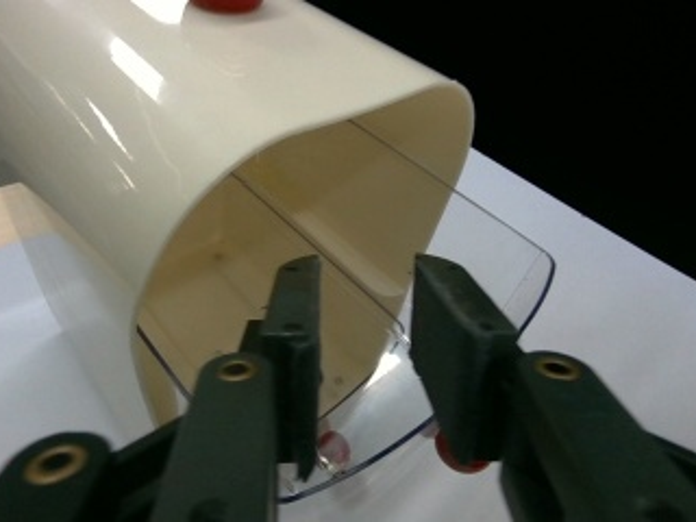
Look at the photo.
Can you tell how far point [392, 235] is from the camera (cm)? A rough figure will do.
It's about 21 cm away.
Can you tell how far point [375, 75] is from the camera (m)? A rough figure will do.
About 0.12 m from the camera.
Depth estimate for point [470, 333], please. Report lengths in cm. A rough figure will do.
It's roughly 8 cm from the lens.
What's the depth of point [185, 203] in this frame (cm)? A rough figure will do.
The camera is 9 cm from point [185, 203].
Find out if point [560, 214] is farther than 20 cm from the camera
yes
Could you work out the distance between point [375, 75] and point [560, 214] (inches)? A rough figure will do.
Close to 16 in.
